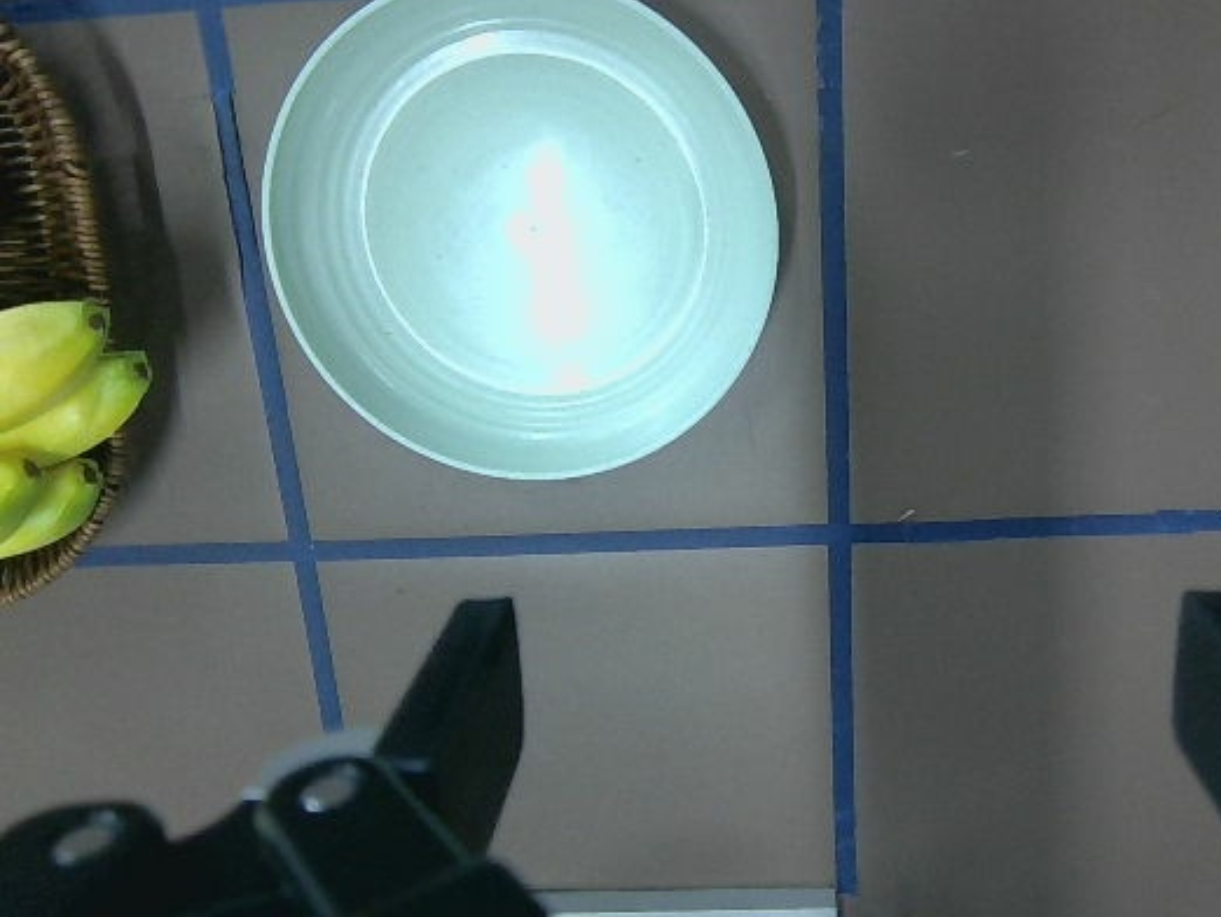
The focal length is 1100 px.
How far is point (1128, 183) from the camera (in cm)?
43.1
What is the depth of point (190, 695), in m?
0.51
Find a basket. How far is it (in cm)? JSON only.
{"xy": [50, 214], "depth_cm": 43.3}
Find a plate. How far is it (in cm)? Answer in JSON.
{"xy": [518, 197], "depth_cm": 43.2}
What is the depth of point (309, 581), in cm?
48.9
